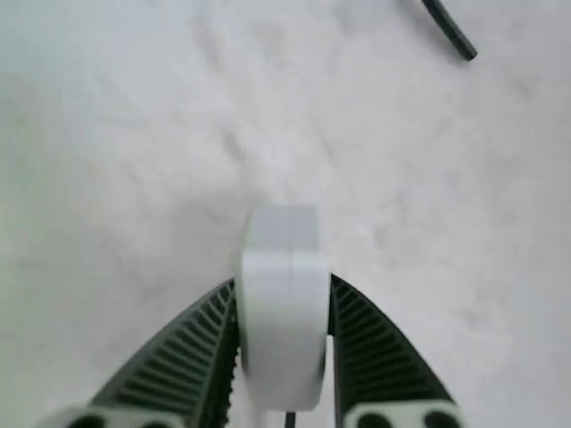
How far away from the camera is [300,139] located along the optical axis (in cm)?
12.1

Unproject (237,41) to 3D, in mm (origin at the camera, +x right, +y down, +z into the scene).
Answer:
(-11, -47, 114)

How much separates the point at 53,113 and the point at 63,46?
0.065 ft

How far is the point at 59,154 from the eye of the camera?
12.7 cm

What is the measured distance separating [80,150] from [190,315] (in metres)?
0.06

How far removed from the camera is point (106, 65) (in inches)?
4.64

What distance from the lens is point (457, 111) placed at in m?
0.12

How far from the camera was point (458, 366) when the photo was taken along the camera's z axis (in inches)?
5.50

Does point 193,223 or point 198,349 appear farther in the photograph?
point 193,223

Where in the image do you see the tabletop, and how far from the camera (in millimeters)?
(124,135), 124 millimeters

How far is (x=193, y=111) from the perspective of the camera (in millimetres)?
120

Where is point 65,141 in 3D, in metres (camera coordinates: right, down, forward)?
(-0.065, -0.021, 0.125)

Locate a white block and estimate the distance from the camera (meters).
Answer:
(280,343), 0.105 meters

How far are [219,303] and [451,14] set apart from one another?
10.0 centimetres

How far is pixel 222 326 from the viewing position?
0.10 m

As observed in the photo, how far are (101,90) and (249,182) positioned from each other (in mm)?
51

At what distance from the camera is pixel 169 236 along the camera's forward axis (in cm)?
13.2

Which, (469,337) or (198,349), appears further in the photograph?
(469,337)
